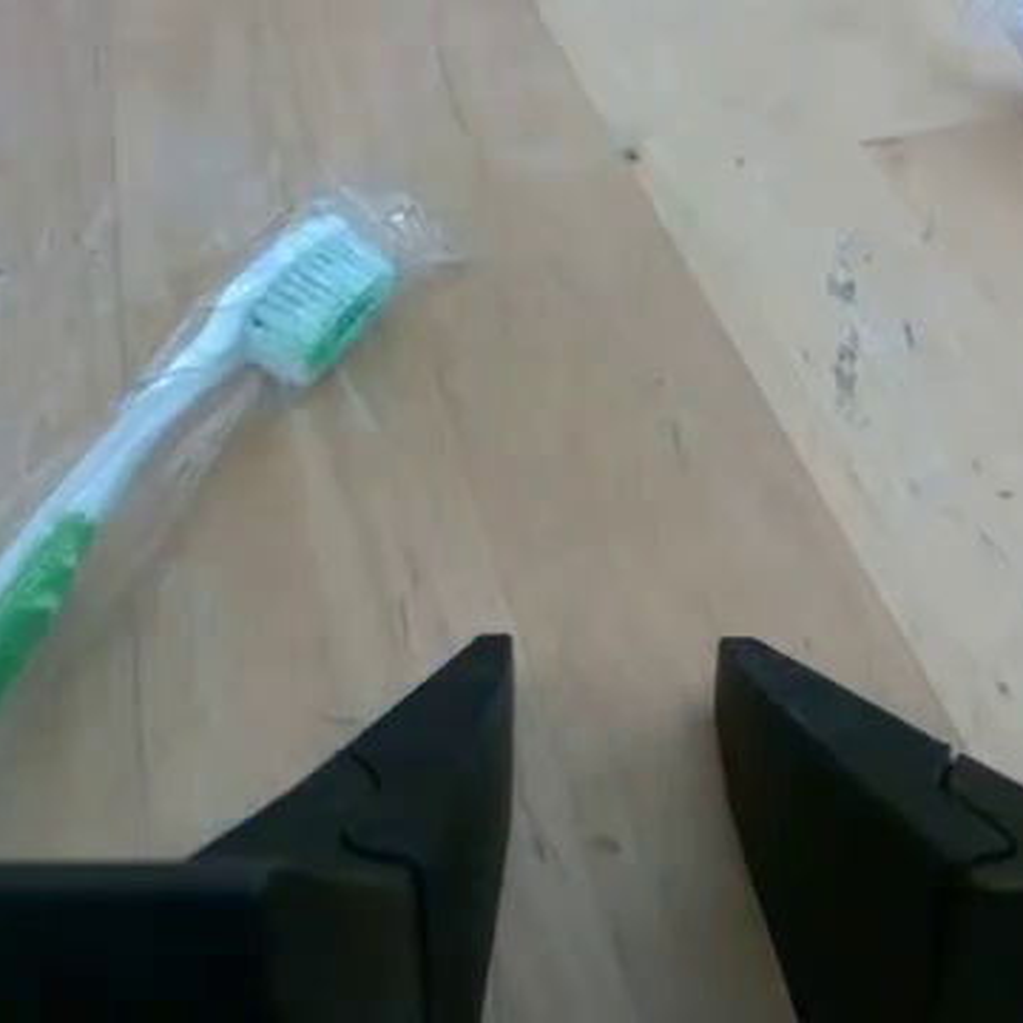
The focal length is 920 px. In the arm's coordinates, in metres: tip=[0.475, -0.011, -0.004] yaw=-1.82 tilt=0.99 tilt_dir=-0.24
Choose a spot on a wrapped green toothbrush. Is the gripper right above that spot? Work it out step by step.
Wrapped green toothbrush: at (1, 632)
Spot straight below the gripper: (610, 689)
Error right in the image ≈ -0.076 m
Error up in the image ≈ 0.006 m
Image right, in the arm's axes = (cos(yaw), sin(yaw)) = (cos(-1.82), sin(-1.82)) = (-0.247, -0.969)
Image up, in the arm's axes = (-sin(yaw), cos(yaw)) = (0.969, -0.247)
Move = error right × image right + error up × image up = -0.076 × (-0.247, -0.969) + 0.006 × (0.969, -0.247) = (0.025, 0.072) m
New position = tip + move = (0.475, -0.011) + (0.025, 0.072) = (0.500, 0.061) m
Distance to move = √(0.025² + 0.072²) = 0.076 m
Lined up (within 0.02 m)? 0.076 ≥ 0.02, so no
